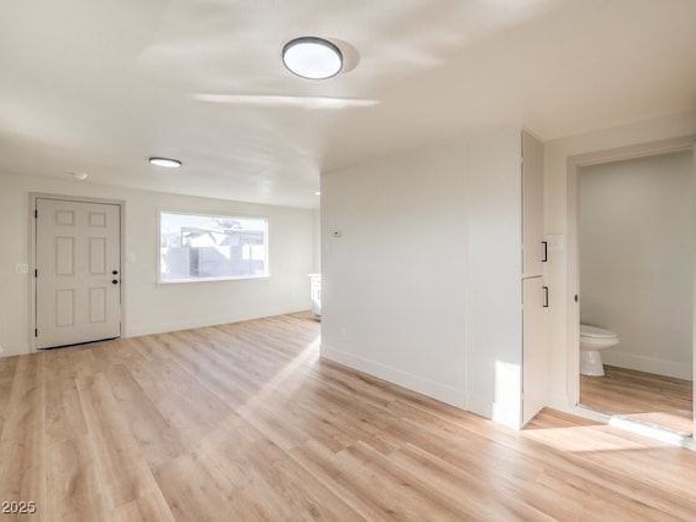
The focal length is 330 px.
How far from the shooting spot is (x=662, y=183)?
3337 mm

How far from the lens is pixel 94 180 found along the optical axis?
179 inches

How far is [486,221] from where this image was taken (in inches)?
103

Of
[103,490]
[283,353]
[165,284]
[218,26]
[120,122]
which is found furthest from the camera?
[165,284]

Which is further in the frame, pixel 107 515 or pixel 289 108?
pixel 289 108

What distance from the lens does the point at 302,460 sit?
208cm

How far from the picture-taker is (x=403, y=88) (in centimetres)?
193

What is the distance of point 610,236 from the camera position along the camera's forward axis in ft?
12.0

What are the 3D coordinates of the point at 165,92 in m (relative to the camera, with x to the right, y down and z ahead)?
(-1.10, -1.02, 2.04)

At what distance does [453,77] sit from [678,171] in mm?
3115

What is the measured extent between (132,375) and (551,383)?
160 inches

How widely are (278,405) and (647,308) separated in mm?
3898

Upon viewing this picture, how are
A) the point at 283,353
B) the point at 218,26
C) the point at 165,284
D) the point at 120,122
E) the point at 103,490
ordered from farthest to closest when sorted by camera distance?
the point at 165,284 > the point at 283,353 > the point at 120,122 > the point at 103,490 > the point at 218,26

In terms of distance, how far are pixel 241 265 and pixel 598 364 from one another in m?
5.70

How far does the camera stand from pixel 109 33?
1.50 metres

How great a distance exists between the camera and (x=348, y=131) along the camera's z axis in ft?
8.62

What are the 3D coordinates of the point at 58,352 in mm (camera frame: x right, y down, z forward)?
(-3721, 1182, 4377)

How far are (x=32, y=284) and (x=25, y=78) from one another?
11.7 feet

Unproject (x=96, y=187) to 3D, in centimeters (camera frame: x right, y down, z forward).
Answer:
(-354, -103, 478)

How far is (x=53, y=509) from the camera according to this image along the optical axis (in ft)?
5.59

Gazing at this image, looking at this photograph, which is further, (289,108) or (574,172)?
(574,172)

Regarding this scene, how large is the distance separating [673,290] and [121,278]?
22.7ft

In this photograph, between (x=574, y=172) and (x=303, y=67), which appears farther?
(x=574, y=172)
